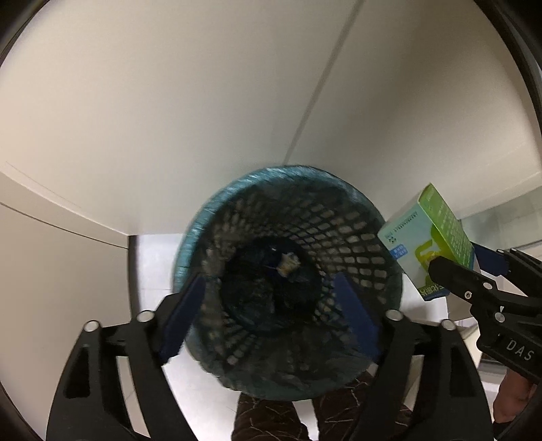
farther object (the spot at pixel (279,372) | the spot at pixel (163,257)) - the spot at pixel (163,257)
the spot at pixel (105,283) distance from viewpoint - 423 mm
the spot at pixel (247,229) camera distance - 346 mm
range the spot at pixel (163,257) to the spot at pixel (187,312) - 674 mm
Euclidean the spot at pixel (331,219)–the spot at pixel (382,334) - 259 mm
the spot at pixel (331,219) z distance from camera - 309 mm
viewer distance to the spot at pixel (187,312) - 85 mm
